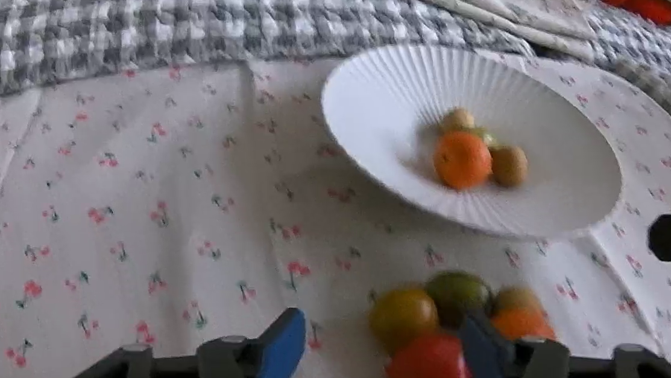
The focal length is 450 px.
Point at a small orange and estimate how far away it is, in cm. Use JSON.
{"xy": [461, 159], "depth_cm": 26.8}
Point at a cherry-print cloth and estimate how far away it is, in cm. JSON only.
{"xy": [163, 208], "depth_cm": 24.0}
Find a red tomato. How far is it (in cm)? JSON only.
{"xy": [427, 372], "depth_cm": 17.7}
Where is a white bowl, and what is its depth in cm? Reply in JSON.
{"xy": [384, 99], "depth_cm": 31.8}
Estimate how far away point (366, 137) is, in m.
0.279
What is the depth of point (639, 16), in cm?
63.7
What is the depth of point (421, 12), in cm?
42.0
